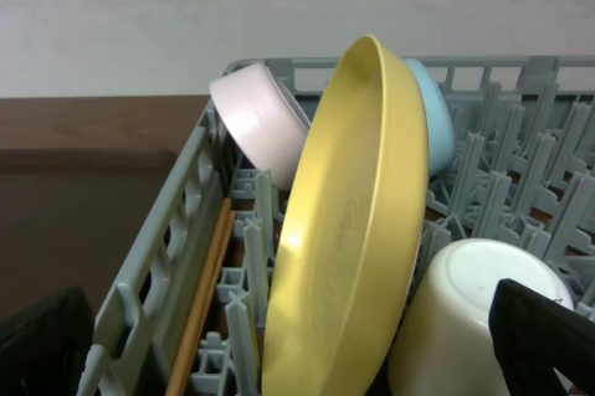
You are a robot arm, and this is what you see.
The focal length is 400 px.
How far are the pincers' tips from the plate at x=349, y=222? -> 13.6 centimetres
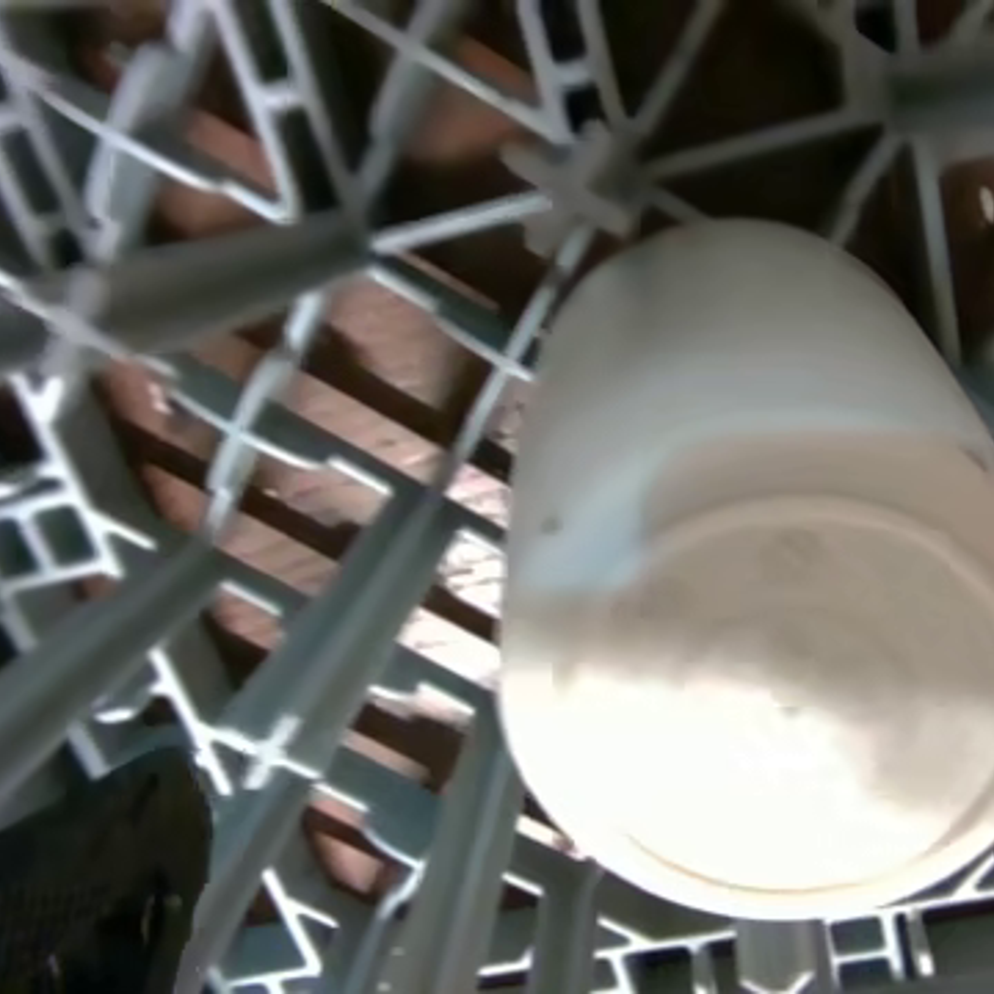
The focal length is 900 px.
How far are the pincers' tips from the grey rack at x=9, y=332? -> 8.3 centimetres
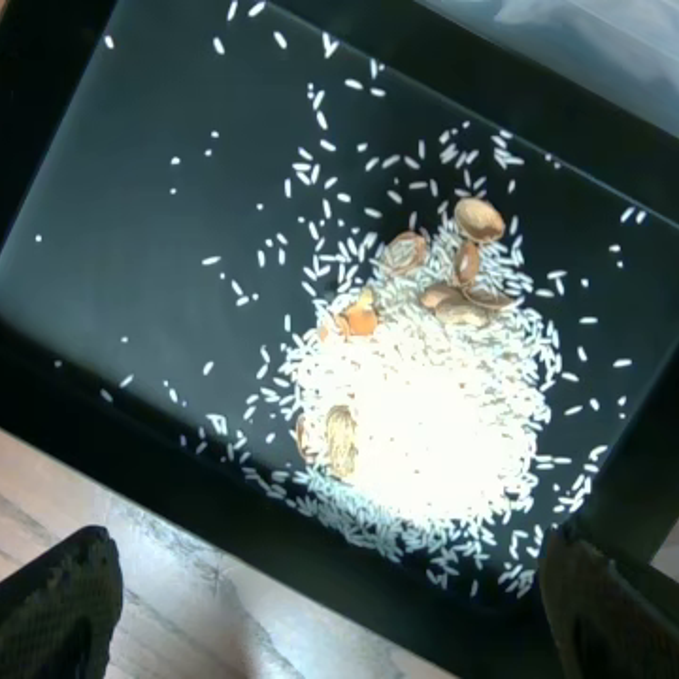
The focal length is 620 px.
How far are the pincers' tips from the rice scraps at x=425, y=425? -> 14.7 centimetres
